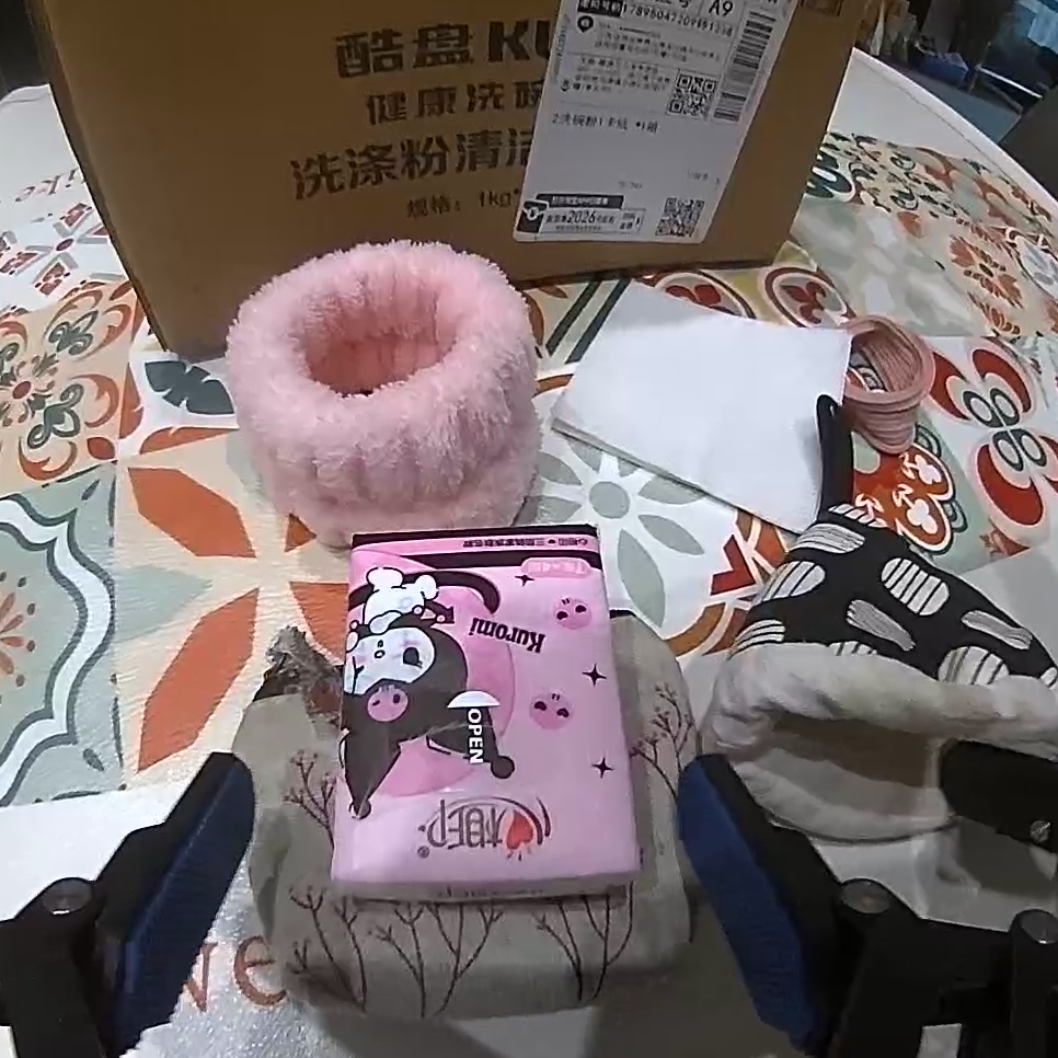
Query: Would you mind estimating how wide the pink tissue pack at <482, 733> is (cm)?
Result: 4.8
Query: Distance of the cardboard box at <239, 26> relative to the pink tissue pack at <482, 733> (cm)?
Result: 16.0
